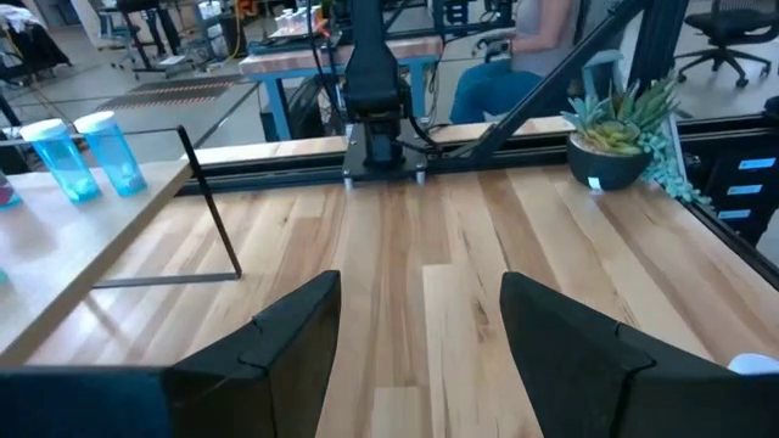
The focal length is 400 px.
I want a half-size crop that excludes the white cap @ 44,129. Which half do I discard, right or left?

left

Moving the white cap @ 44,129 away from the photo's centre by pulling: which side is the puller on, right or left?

left

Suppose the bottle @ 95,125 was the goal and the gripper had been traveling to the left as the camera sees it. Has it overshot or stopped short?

stopped short

